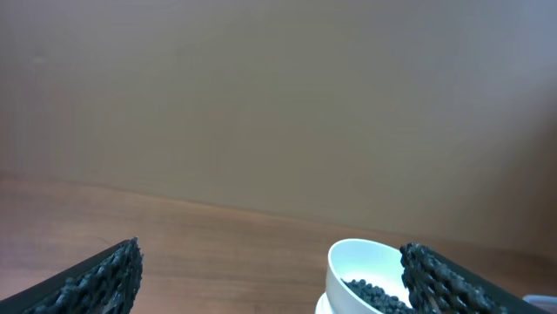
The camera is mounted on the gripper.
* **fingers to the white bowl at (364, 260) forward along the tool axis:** 9.6 inches
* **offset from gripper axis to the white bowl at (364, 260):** 5.0 inches to the right, then 10.0 inches down
